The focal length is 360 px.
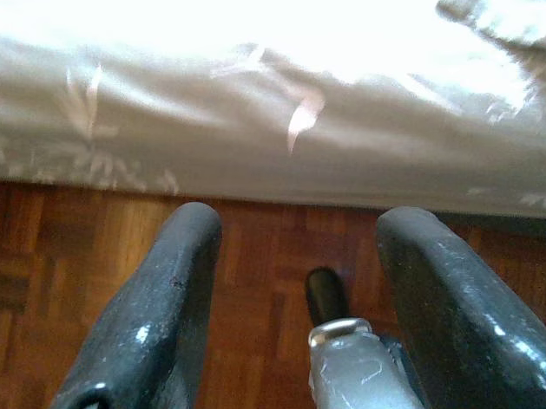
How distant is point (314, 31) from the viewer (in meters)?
0.275

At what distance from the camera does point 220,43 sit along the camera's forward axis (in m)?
0.282

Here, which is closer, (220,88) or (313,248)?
(220,88)

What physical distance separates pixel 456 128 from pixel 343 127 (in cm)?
8.6

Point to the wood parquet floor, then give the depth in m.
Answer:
[47, 256], 0.803 m

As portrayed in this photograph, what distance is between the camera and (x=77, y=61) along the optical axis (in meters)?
0.297

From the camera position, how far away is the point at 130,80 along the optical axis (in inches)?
11.47

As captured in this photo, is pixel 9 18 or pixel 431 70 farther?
pixel 9 18

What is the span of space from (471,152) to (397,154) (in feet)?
0.183

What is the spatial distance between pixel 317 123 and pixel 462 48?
0.122m

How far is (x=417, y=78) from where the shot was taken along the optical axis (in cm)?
26.3

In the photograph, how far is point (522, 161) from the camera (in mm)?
266

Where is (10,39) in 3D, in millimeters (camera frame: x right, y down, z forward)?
(-233, -147, 304)

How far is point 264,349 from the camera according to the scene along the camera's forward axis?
0.723 meters

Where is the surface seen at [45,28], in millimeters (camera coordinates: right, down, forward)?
(-201, -156, 302)

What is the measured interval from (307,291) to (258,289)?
0.109m

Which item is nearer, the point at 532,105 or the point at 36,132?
the point at 532,105

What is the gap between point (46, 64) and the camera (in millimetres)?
300
